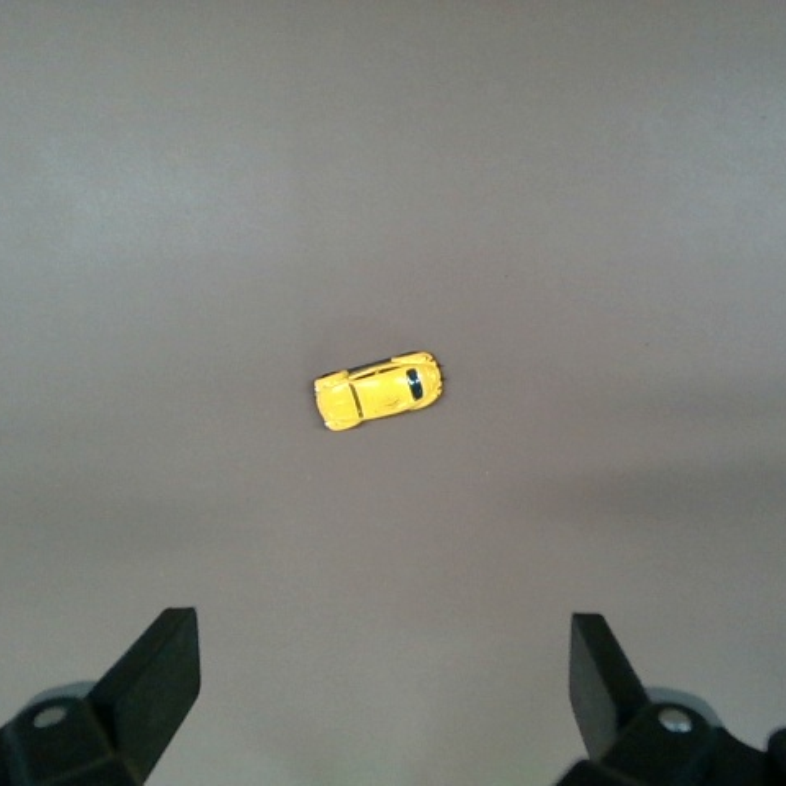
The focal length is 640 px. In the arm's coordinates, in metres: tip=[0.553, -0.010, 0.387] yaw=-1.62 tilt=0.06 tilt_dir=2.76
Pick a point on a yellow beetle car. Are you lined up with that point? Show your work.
Yellow beetle car: pixel (403, 383)
Where the gripper would land: (422, 393)
Offset right in the picture ≈ -0.014 m
Offset up in the picture ≈ 0.009 m
Picture right, in the arm's axes = (cos(yaw), sin(yaw)) = (cos(-1.62), sin(-1.62)) = (-0.049, -0.999)
Picture up, in the arm's axes = (-sin(yaw), cos(yaw)) = (0.999, -0.049)
Move = offset right × picture right + offset up × picture up = -0.014 × (-0.049, -0.999) + 0.009 × (0.999, -0.049) = (0.010, 0.014) m
Target = tip + move = (0.553, -0.010) + (0.010, 0.014) = (0.563, 0.004) m
Distance to move = √(0.010² + 0.014²) = 0.017 m
Lined up (within 0.02 m)? 0.017 < 0.02, so yes
